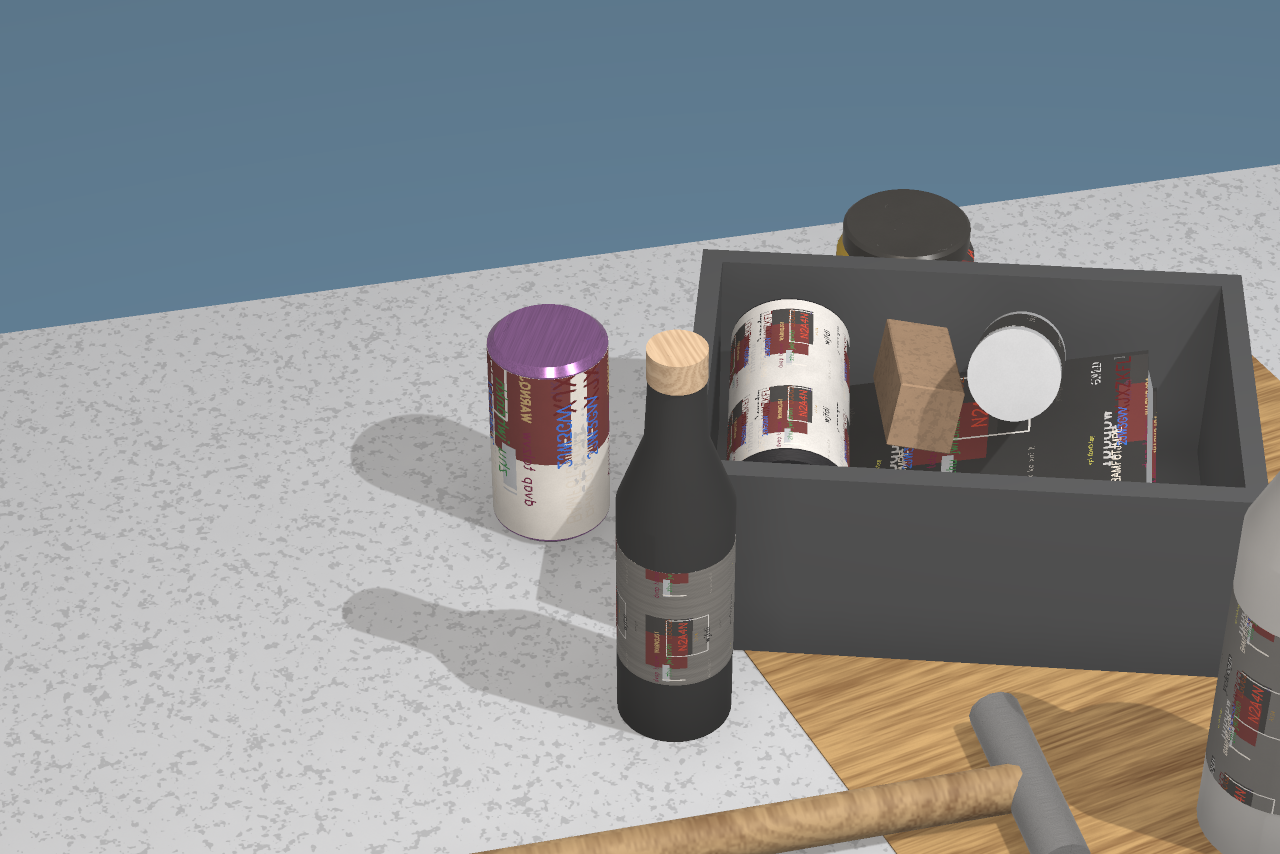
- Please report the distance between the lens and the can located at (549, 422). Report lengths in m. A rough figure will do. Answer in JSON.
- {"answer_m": 1.6}
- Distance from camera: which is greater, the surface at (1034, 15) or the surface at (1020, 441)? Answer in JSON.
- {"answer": "surface at (1034, 15)"}
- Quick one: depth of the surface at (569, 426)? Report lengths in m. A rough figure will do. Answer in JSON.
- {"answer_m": 1.6}
